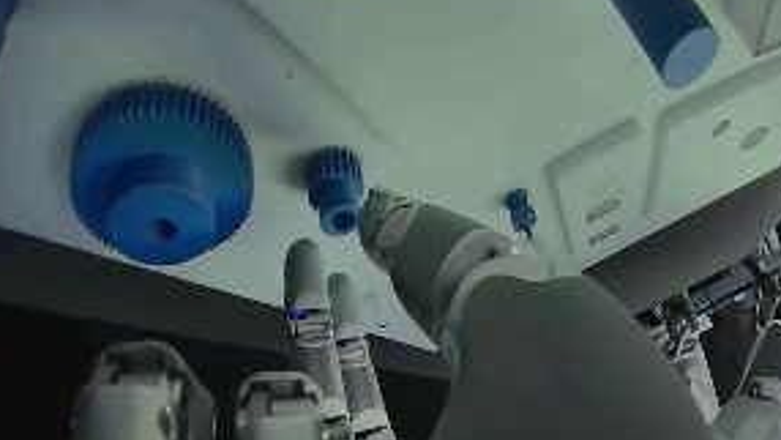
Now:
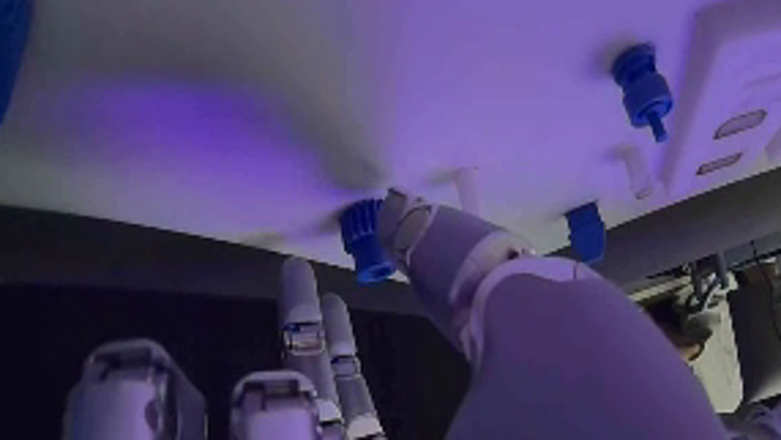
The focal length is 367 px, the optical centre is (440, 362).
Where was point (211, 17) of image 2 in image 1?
[314, 210]
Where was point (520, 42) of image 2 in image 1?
[449, 205]
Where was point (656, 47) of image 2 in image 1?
[527, 189]
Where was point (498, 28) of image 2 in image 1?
[438, 202]
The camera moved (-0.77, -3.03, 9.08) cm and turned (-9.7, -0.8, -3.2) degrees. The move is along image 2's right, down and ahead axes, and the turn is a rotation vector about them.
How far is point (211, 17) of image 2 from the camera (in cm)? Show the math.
Same point in image 1: (314, 210)
Lens distortion: too large to triangulate
Depth by eye ≈ 4.7 cm
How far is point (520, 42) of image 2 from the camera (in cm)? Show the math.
Same point in image 1: (449, 205)
Lens distortion: too large to triangulate
Depth by eye ≈ 7.5 cm
